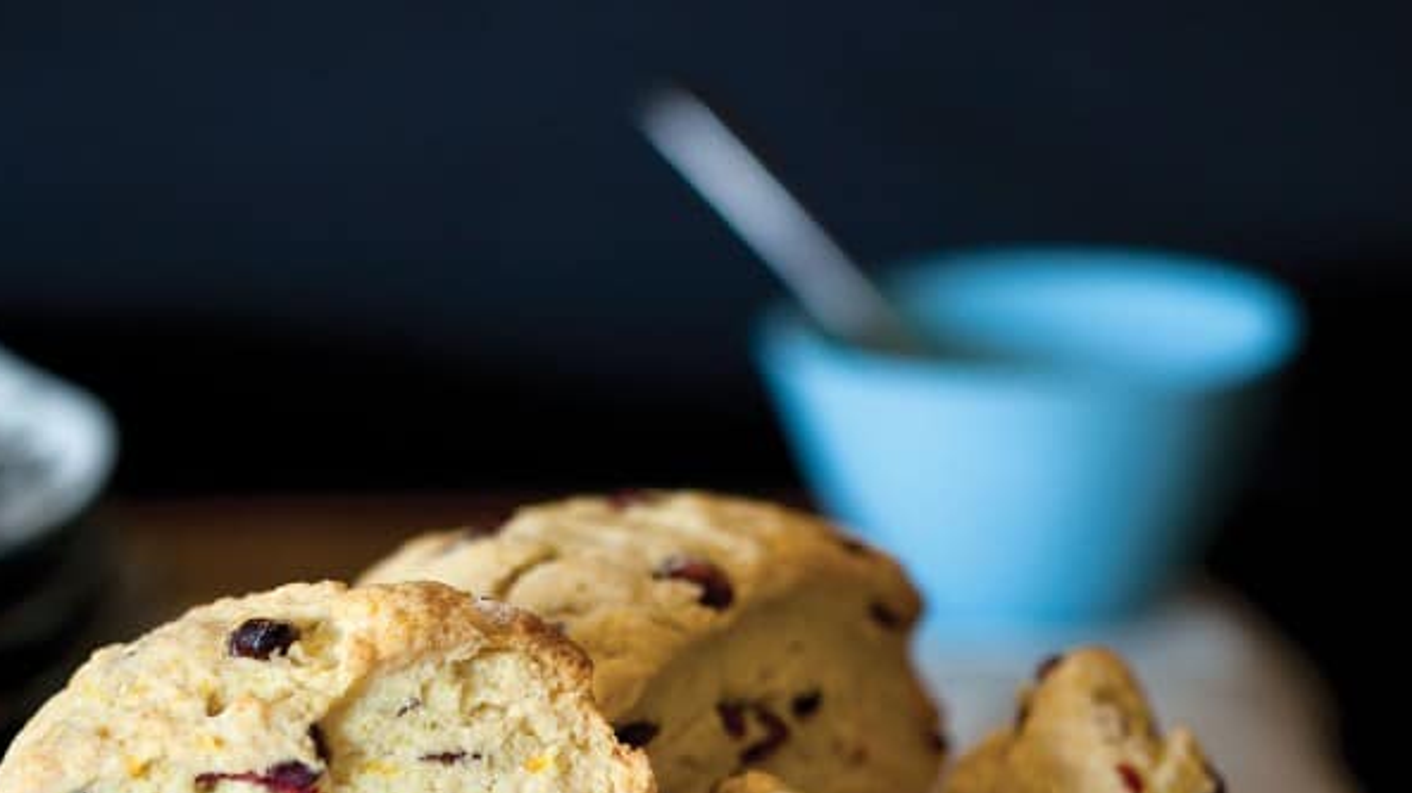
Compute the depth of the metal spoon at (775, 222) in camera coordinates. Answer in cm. Approximately 80.8 cm.
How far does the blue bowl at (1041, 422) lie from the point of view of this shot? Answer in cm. I'd say 77.5 cm.
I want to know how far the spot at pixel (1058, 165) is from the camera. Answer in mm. Close to 885 mm.
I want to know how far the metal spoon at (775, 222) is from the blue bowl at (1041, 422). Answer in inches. ~3.0 in
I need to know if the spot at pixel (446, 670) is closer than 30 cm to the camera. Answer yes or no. no
